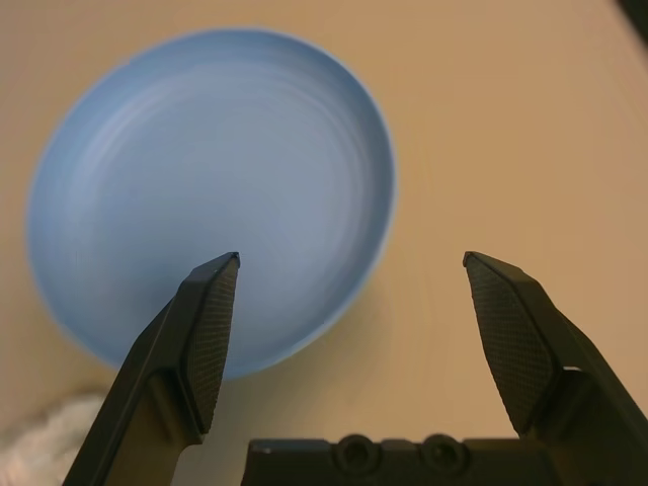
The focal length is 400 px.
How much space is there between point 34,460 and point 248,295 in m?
0.139

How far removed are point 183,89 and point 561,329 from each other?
0.234 m

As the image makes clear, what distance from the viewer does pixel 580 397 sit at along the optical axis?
3.02 inches

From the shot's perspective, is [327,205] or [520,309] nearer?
[520,309]

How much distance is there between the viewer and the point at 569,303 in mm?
189

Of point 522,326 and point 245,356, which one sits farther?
point 245,356

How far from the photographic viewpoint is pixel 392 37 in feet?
0.804

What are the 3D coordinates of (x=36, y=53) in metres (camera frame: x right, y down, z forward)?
(-0.202, -0.137, 0.285)

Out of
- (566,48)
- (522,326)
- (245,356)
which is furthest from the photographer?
(566,48)

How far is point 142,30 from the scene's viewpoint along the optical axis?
0.277m

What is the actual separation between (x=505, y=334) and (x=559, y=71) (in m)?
0.195

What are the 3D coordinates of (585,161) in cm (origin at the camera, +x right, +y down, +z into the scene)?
(14.1, -4.3, 20.7)

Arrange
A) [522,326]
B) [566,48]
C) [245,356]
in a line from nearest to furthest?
[522,326], [245,356], [566,48]

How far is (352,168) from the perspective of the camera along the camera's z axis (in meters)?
0.210

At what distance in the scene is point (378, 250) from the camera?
18.9cm

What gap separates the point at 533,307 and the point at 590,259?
13.3 cm

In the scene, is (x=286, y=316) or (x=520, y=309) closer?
(x=520, y=309)

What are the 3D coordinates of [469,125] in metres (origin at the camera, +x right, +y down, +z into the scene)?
(0.085, -0.066, 0.222)

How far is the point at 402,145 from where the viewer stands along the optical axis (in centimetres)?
22.3

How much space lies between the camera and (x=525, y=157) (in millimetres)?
212

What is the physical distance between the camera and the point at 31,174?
255mm

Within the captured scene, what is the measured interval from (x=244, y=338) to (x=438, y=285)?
100mm

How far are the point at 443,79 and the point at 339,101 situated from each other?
66mm
